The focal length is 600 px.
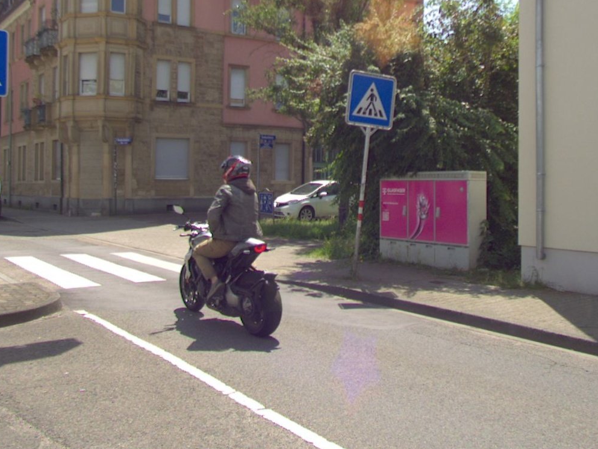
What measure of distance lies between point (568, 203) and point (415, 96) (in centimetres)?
315

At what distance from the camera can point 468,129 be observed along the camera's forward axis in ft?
34.6

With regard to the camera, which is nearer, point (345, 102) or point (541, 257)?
point (541, 257)

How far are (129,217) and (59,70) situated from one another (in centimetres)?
964

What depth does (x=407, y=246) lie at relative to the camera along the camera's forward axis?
10.7 m

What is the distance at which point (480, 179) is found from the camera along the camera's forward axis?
9891 mm

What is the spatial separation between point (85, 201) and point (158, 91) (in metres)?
5.51

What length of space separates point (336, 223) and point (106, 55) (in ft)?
45.6

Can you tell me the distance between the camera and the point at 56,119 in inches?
1009

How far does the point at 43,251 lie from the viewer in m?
10.4

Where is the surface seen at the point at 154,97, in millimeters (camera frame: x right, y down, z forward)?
(-6316, -5400, 25960)

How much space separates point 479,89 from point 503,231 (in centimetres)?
288

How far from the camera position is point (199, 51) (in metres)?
26.9

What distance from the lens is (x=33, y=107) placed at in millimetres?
28947

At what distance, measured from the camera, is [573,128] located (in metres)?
8.09

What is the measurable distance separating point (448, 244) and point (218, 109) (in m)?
19.4

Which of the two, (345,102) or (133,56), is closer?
(345,102)

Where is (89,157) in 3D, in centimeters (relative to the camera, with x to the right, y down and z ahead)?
(-884, -274, 2525)

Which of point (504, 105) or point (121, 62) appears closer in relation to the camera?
point (504, 105)

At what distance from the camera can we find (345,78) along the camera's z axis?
8982mm

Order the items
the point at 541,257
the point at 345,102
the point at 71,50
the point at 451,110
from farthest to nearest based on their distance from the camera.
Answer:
1. the point at 71,50
2. the point at 345,102
3. the point at 451,110
4. the point at 541,257

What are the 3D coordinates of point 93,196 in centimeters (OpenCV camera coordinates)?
(-863, -118, 2530)

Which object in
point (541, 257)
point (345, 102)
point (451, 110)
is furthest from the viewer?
point (345, 102)
